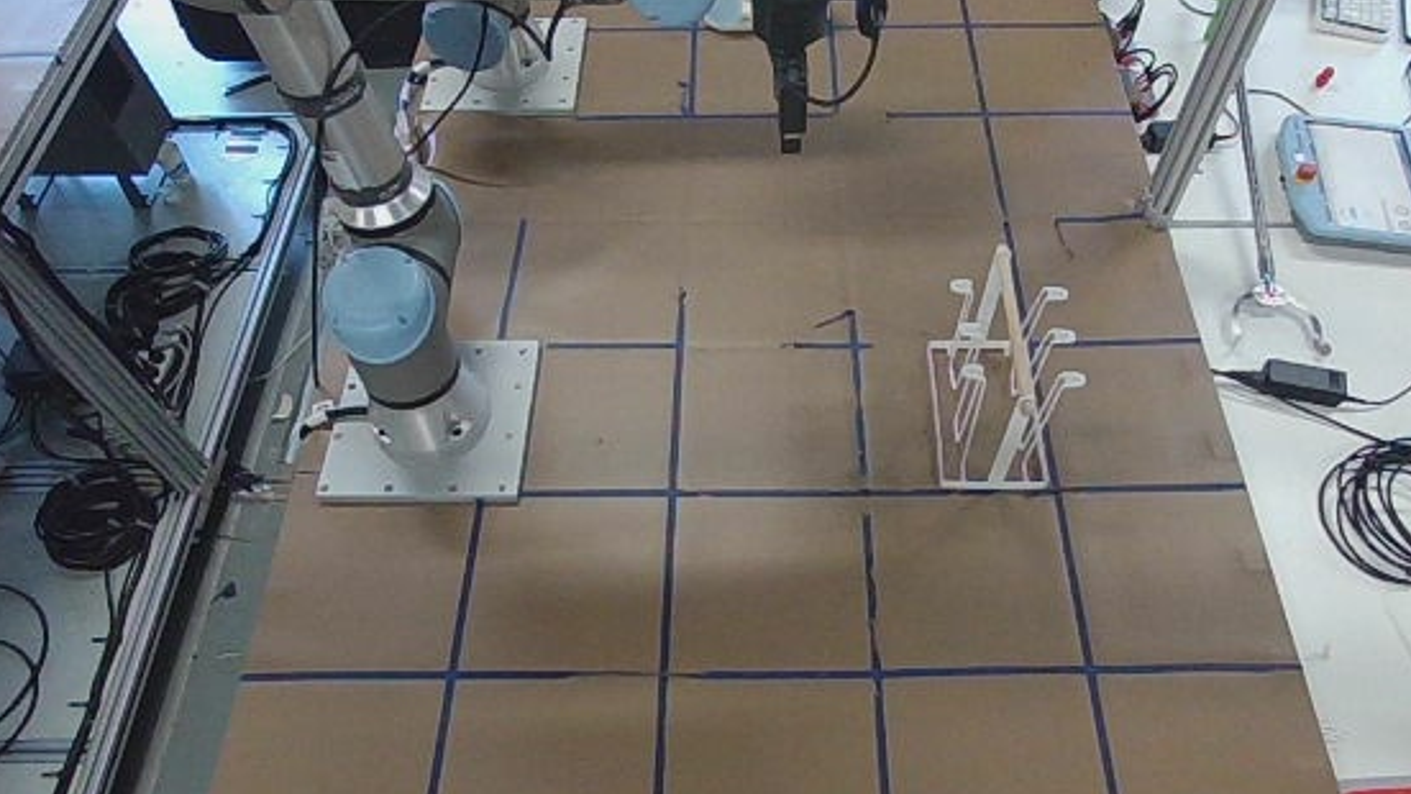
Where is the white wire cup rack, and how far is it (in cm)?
(992, 411), 123.0 cm
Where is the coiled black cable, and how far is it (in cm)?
(1391, 510), 121.1 cm
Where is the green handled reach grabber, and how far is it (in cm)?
(1266, 290), 141.8 cm
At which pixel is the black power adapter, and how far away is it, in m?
(1317, 382), 1.332 m
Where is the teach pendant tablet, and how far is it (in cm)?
(1345, 183), 151.8 cm
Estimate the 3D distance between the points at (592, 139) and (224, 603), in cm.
126.0
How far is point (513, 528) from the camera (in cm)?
115.7
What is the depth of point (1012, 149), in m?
1.496
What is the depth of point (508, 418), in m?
1.224
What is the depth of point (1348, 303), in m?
1.429
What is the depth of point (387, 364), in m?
1.059
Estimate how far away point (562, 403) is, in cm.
125.4
